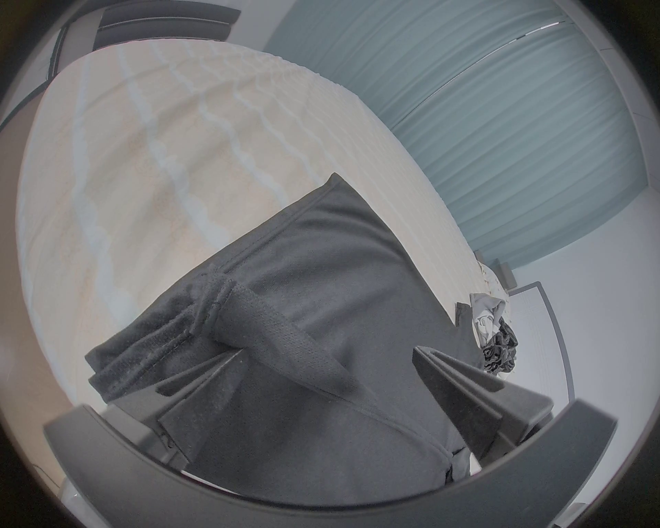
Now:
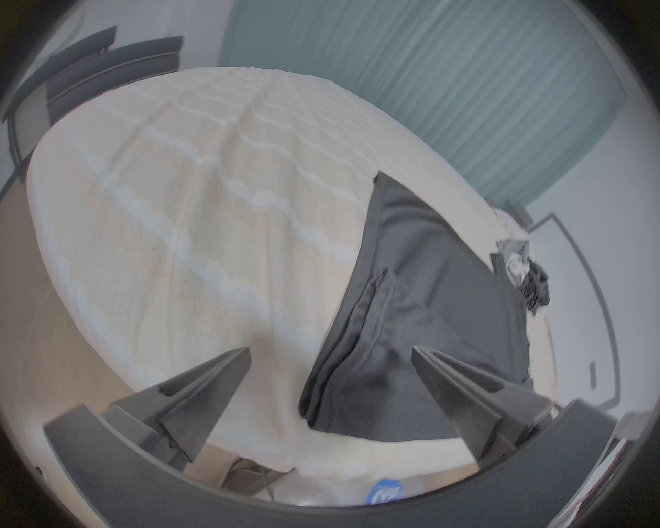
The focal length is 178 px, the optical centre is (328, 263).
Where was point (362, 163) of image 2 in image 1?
[325, 164]
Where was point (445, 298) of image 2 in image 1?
[357, 336]
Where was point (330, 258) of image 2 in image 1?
[196, 235]
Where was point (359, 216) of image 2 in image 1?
[273, 206]
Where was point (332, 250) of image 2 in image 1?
[205, 228]
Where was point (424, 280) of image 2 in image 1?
[330, 304]
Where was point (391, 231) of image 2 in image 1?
[309, 234]
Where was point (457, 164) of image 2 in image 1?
[455, 211]
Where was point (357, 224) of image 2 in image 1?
[263, 213]
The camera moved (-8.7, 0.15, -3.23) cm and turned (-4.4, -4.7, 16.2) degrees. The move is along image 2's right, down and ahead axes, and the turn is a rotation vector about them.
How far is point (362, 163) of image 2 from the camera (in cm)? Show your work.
In image 1: (325, 164)
Lens distortion: too large to triangulate
Depth by eye ≈ 26.9 cm
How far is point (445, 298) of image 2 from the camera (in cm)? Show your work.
In image 1: (357, 336)
Lens distortion: too large to triangulate
Depth by eye ≈ 19.3 cm
